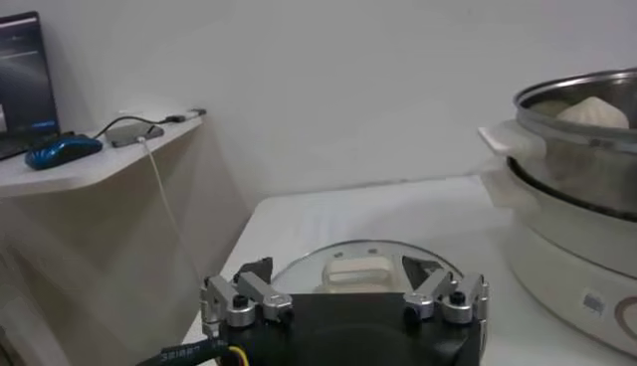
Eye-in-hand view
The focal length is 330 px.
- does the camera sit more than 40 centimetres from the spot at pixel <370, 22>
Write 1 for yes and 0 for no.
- 1
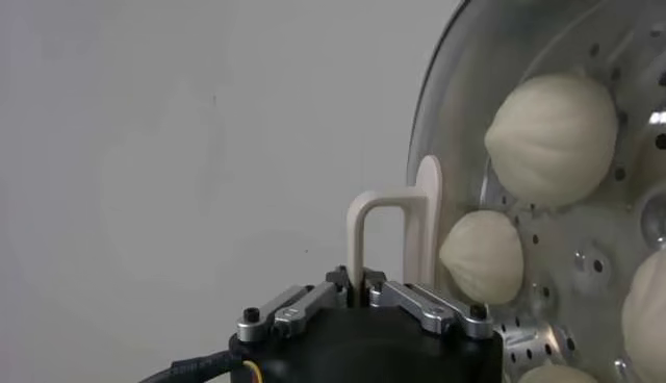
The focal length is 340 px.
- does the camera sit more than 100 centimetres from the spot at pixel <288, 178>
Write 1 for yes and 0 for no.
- 0
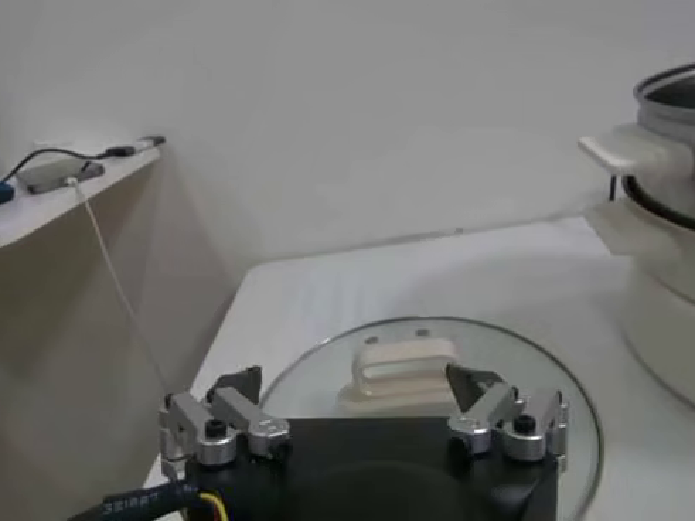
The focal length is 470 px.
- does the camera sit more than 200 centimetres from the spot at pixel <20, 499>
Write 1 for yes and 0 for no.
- 0
